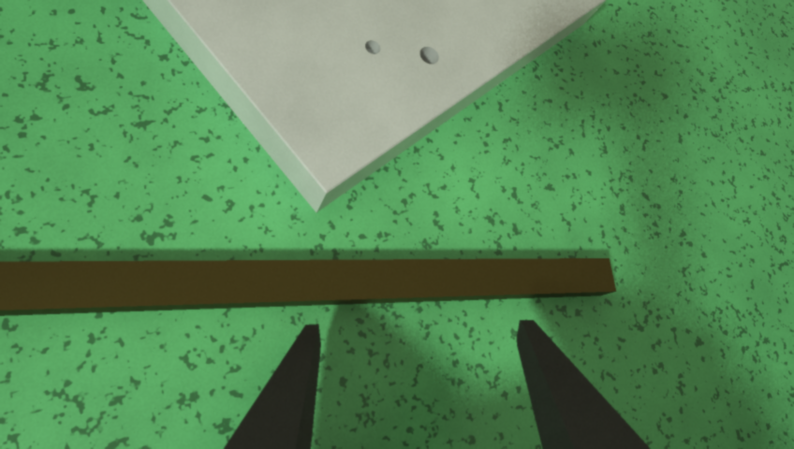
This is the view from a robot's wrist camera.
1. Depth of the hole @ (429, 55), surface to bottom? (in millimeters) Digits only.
7
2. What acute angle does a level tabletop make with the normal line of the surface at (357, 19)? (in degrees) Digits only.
90
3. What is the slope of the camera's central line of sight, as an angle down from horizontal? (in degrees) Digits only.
64
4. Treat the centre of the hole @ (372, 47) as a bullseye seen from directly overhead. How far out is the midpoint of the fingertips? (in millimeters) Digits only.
102
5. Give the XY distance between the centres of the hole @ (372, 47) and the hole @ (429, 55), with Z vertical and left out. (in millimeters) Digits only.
22
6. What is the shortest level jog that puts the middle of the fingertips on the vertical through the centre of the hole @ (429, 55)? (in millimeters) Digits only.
103
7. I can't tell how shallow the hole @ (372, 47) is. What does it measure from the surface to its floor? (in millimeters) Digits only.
5
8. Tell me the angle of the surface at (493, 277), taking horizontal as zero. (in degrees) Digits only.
0
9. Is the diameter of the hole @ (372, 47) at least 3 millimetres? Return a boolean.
true
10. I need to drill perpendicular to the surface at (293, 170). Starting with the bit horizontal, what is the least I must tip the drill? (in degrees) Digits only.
0
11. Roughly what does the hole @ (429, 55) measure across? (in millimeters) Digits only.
8
